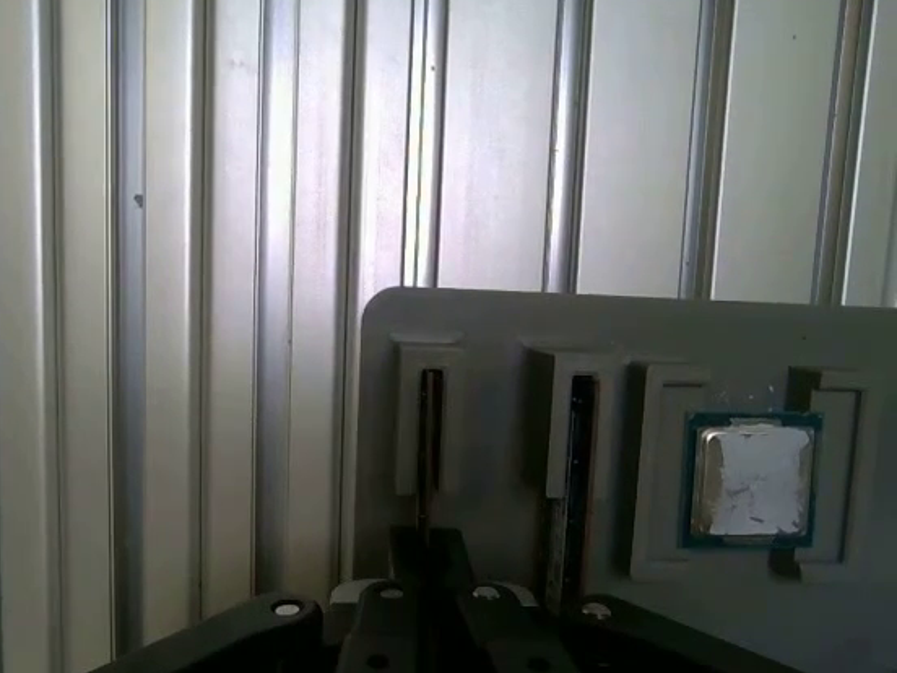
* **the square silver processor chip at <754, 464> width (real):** 1.3 inches
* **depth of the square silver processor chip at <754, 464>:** 6.5 inches
